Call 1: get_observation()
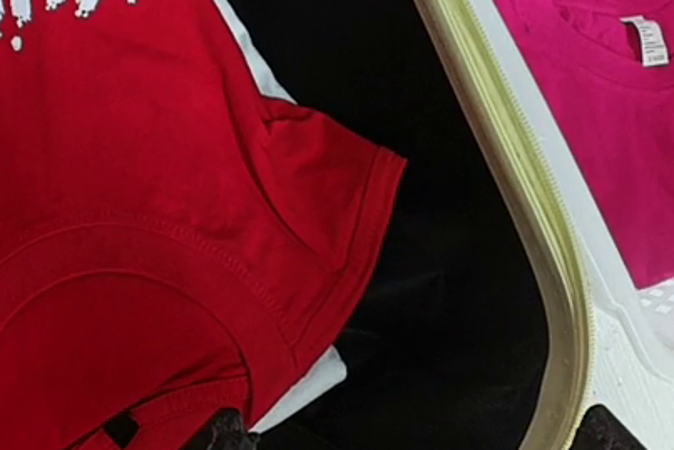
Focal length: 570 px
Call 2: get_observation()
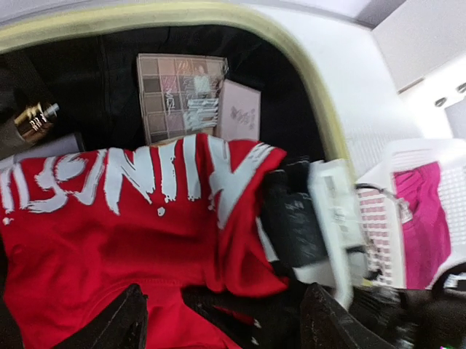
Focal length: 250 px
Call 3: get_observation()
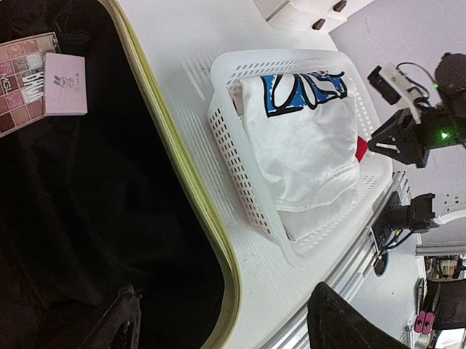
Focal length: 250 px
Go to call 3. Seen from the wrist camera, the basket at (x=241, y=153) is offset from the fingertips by 15 mm to the right.
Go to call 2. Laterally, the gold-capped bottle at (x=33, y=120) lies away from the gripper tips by 167 mm to the left.
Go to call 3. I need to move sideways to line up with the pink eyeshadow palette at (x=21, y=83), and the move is 218 mm to the left.
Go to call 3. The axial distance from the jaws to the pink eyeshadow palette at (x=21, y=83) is 151 mm.
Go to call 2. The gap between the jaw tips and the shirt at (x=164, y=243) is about 74 mm.
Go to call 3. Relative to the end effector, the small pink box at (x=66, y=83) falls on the left.
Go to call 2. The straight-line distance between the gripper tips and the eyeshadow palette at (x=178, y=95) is 199 mm.
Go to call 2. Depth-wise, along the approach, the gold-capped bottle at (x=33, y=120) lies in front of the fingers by 109 mm.
